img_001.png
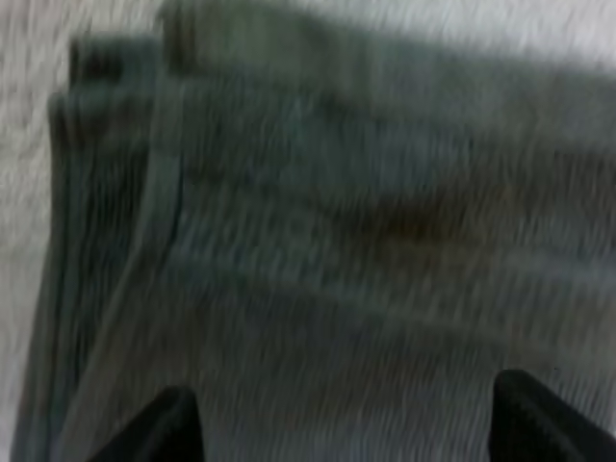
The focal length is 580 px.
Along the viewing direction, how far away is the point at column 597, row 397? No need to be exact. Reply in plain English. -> That's 0.15m.
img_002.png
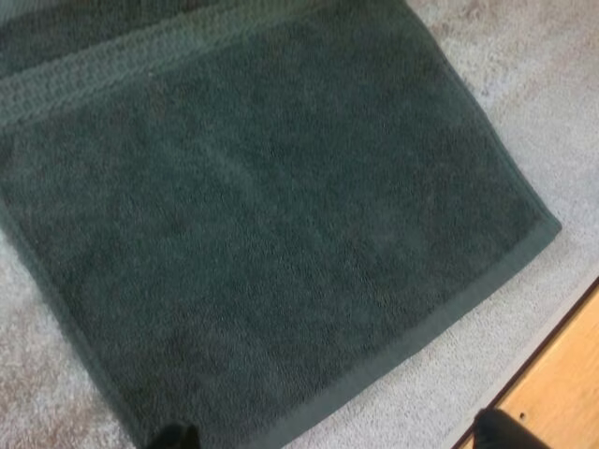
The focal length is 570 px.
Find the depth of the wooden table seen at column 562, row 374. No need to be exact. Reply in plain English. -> Estimated at 0.37m.
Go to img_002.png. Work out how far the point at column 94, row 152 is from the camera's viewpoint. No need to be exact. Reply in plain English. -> 0.30m or so.
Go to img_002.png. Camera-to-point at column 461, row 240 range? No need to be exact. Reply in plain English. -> Approximately 0.36m.
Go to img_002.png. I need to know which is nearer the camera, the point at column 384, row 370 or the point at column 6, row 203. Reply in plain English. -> The point at column 6, row 203 is closest.
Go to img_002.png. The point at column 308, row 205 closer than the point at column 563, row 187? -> Yes.
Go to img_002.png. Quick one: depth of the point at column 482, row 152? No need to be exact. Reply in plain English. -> Maybe 0.38m.
